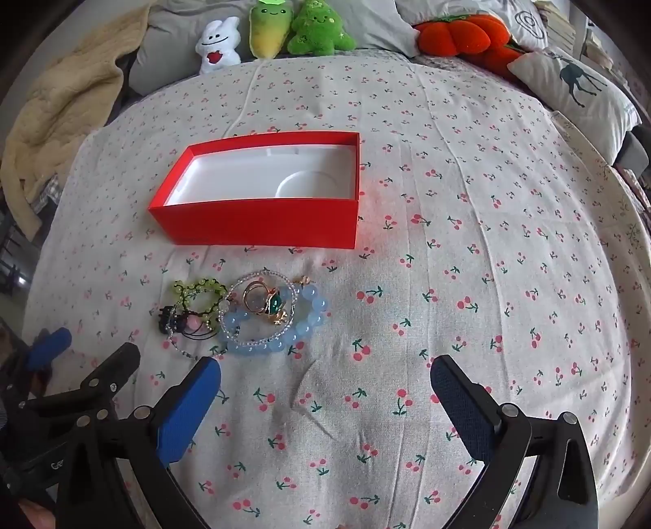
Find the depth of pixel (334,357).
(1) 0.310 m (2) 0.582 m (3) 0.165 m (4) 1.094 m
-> (3) 0.165 m
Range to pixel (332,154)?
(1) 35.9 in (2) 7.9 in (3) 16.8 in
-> (2) 7.9 in
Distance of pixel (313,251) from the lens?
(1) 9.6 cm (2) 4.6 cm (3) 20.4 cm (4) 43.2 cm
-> (3) 20.4 cm
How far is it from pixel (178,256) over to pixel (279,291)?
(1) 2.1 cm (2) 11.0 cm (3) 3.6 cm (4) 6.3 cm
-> (2) 11.0 cm
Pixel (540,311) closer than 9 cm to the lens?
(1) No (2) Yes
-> (1) No
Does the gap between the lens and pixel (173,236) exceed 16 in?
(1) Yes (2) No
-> (2) No
